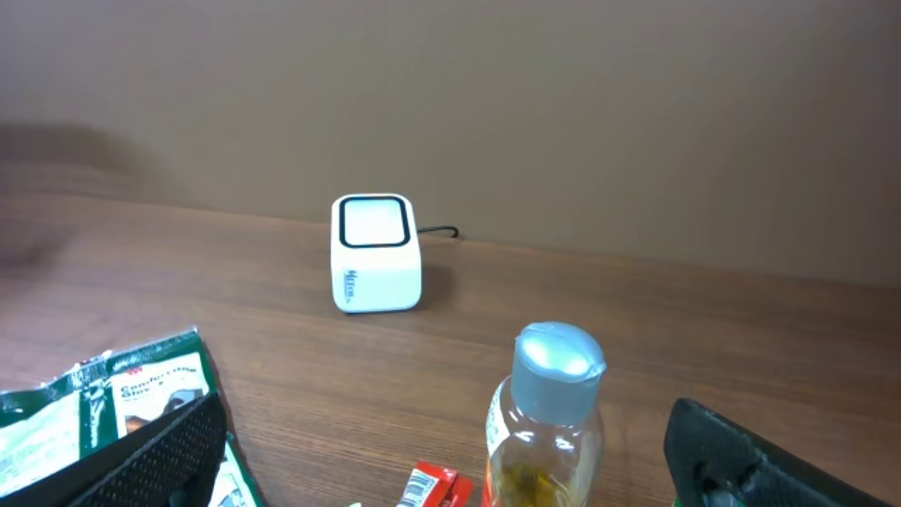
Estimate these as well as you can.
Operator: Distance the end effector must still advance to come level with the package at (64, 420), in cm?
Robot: 16.3 cm forward.
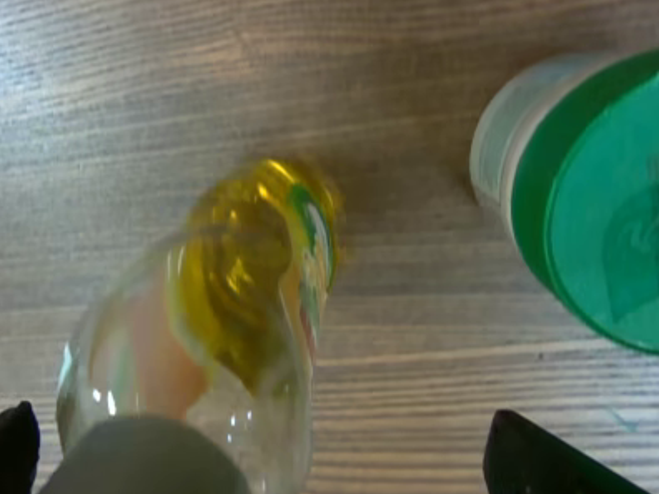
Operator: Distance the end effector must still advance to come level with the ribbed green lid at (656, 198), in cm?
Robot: 3.0 cm forward.
